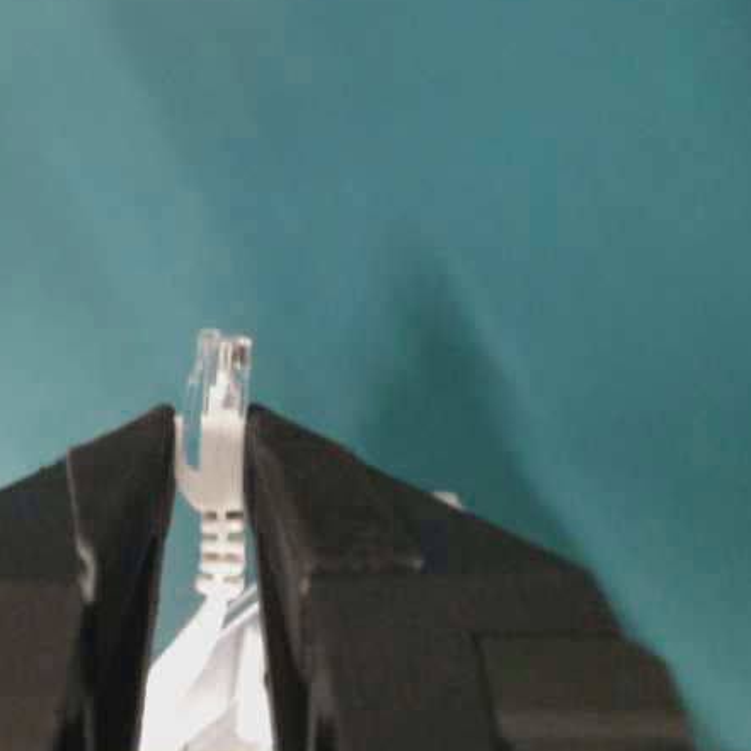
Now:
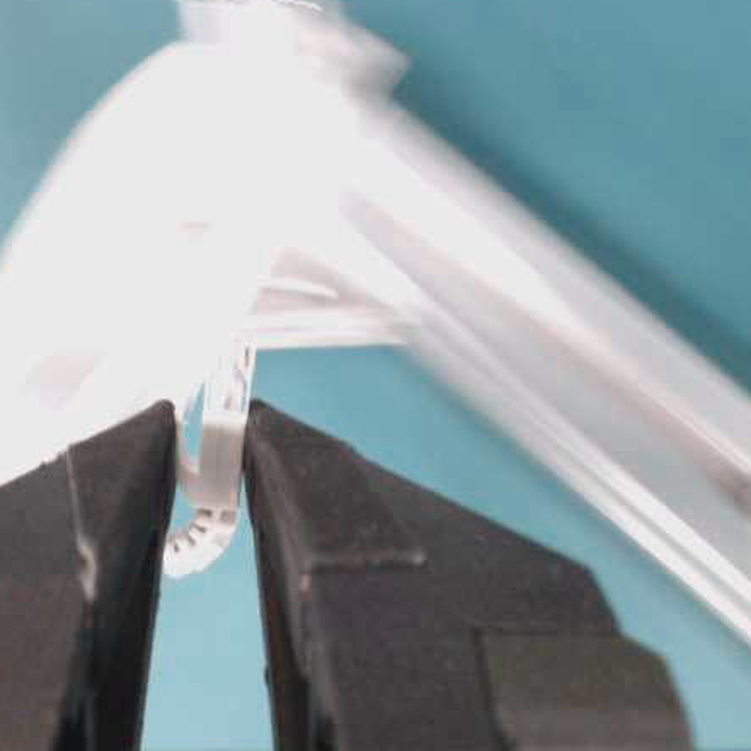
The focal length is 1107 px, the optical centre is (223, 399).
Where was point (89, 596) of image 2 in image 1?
on the gripper
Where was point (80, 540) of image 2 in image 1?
on the gripper
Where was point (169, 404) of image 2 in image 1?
moved
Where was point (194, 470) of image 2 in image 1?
moved
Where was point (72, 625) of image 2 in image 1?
on the gripper
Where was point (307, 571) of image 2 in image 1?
on the gripper
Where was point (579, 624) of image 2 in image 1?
on the gripper
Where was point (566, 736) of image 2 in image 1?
on the gripper
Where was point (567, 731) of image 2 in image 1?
on the gripper
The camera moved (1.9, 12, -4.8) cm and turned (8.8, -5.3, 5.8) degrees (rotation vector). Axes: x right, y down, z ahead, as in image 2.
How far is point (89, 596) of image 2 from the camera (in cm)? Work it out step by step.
Match in image 1: it moves with the camera, so can't triangulate
Depth by eye ≈ 9.1 cm
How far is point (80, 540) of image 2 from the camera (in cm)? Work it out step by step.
Match in image 1: it moves with the camera, so can't triangulate
Depth by eye ≈ 9.9 cm
